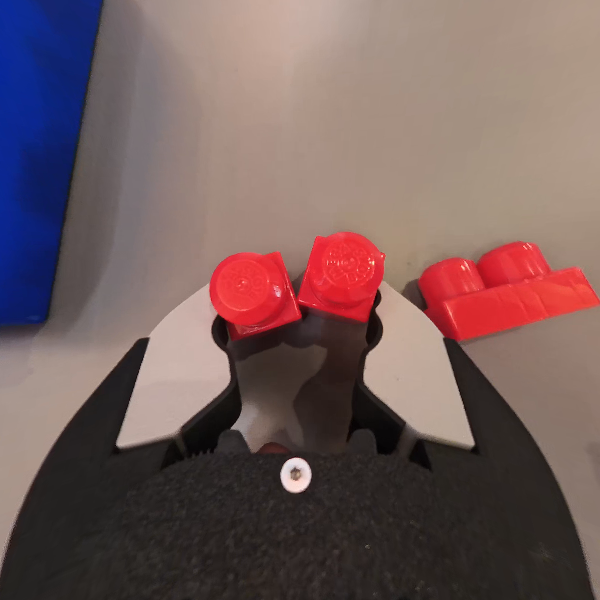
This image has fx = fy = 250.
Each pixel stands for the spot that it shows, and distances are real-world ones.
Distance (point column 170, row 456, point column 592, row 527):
19.9 cm
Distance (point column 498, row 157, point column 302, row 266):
13.8 cm
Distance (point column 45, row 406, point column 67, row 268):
8.0 cm
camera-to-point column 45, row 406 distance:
14.1 cm
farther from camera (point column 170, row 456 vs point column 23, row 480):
point column 23, row 480
